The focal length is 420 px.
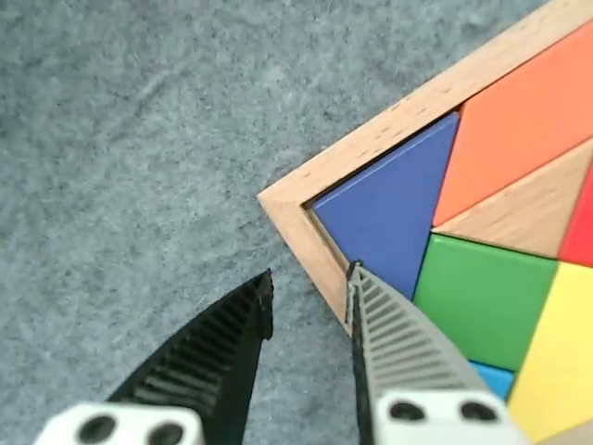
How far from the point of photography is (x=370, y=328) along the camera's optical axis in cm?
9.8

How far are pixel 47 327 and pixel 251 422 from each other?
0.08m

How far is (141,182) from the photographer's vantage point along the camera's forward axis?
0.448ft

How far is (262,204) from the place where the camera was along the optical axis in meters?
0.12

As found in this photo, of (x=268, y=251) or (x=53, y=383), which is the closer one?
(x=268, y=251)

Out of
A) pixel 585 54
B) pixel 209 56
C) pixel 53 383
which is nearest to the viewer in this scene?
pixel 585 54

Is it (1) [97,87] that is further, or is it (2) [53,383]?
(2) [53,383]

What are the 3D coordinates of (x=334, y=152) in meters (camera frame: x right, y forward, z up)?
(0.011, 0.119, 0.020)

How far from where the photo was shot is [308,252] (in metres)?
0.13

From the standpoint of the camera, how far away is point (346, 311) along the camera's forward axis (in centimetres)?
12.8

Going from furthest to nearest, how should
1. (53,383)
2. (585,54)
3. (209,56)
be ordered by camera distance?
(53,383) > (209,56) > (585,54)

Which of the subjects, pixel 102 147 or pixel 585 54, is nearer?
pixel 585 54

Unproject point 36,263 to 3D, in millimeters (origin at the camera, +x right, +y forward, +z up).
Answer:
(-91, 147, -14)

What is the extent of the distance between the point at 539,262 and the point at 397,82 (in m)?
0.06

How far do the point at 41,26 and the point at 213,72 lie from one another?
57 mm

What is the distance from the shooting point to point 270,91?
126 mm

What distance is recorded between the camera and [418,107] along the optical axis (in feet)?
0.37

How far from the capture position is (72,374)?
156 millimetres

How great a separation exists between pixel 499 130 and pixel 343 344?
81 mm

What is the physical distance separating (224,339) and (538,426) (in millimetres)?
102

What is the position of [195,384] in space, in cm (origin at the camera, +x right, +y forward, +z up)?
(-2.1, 8.5, -3.3)

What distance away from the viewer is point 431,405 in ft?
0.24
